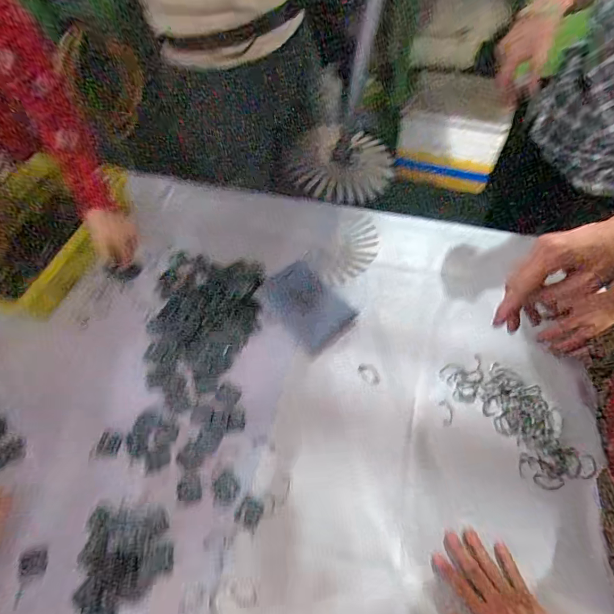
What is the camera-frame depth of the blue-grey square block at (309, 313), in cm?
73.3
